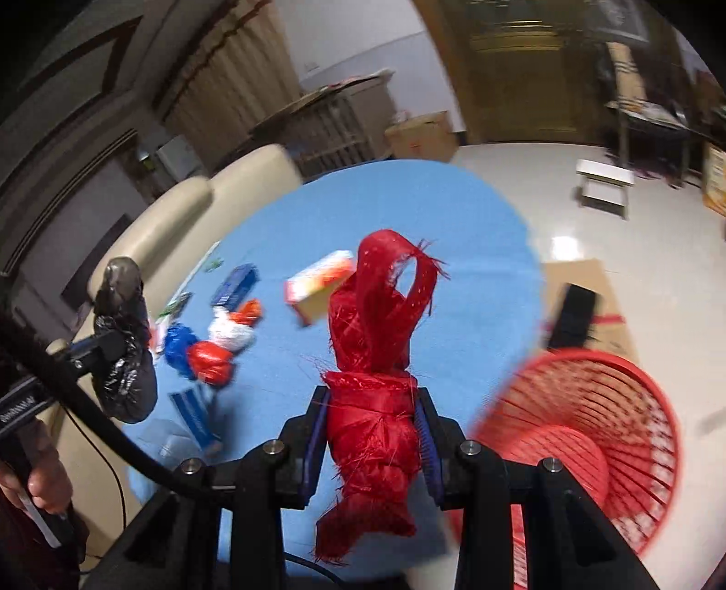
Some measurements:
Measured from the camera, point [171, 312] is 58.0 cm away.
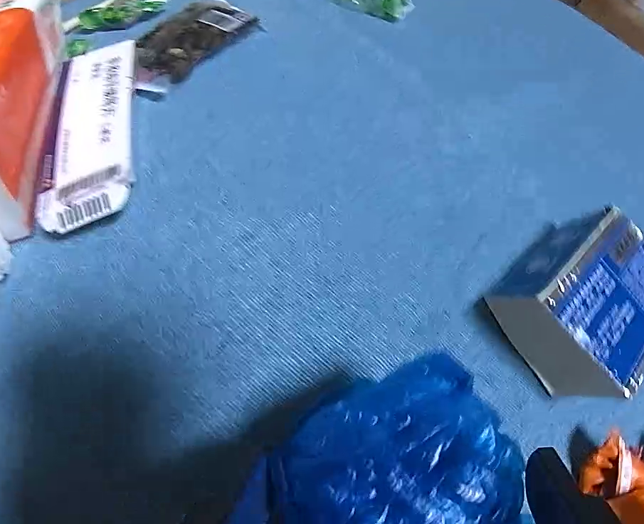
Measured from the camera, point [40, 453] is 11.8 cm away.
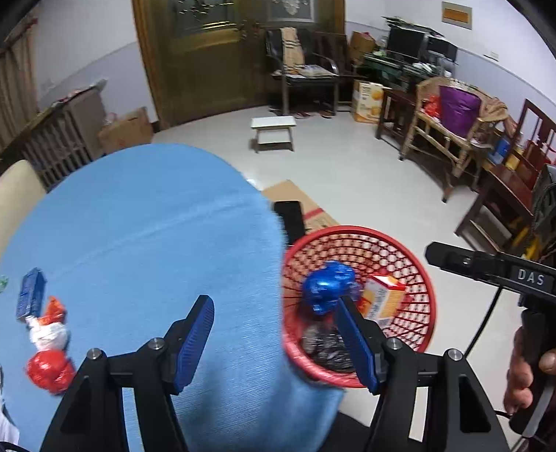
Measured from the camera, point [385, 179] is 134.1 cm away.
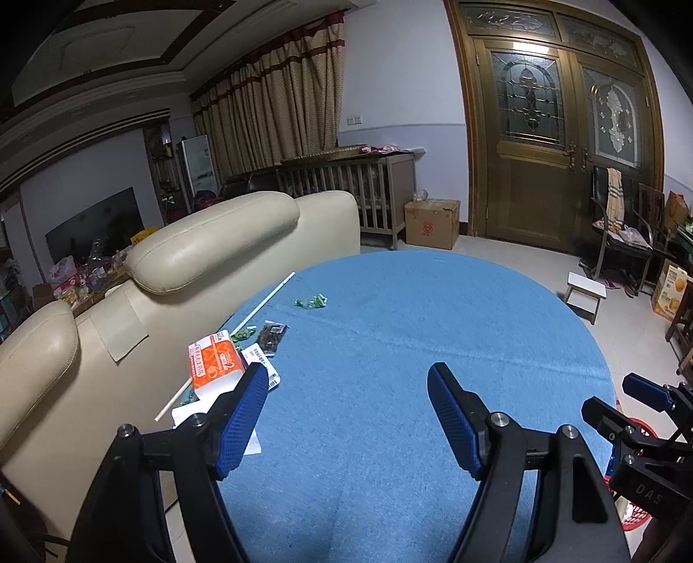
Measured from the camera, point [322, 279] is 71.8 cm away.
